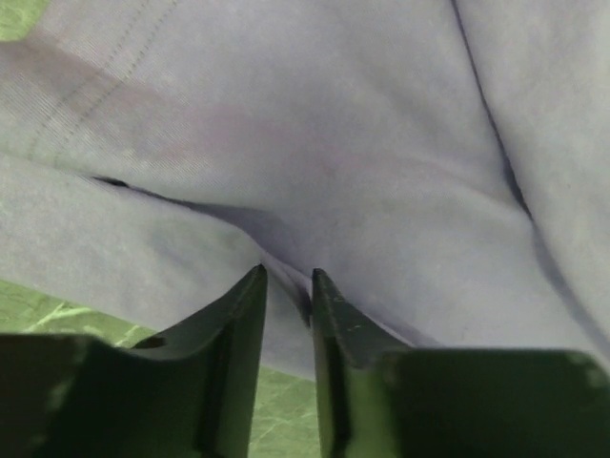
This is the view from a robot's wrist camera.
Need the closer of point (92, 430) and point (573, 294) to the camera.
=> point (92, 430)
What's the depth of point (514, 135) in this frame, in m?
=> 0.15 m
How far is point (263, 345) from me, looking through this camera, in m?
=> 0.18 m
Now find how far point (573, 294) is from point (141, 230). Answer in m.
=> 0.23 m
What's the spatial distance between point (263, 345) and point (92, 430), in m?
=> 0.14 m
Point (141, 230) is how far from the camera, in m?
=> 0.14 m
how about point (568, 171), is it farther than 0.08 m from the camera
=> yes
